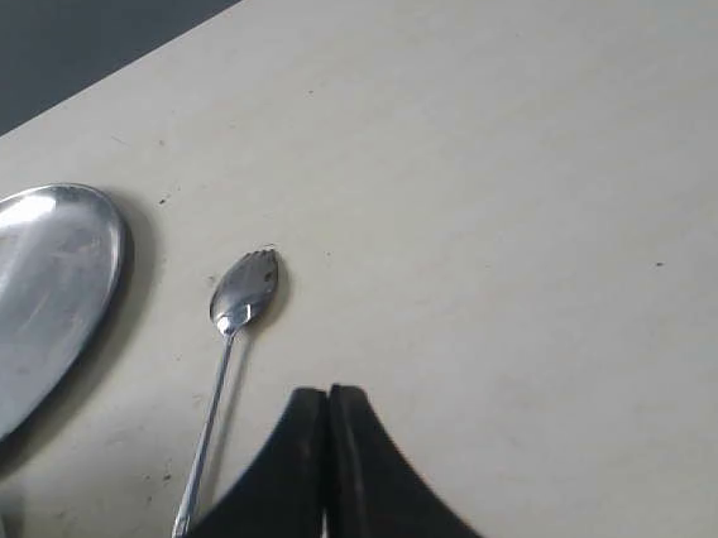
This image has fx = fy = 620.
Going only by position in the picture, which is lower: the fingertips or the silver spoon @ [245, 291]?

the fingertips

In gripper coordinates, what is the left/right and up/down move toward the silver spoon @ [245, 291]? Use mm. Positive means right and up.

(-44, -64)

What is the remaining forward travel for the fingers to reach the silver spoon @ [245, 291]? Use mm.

215

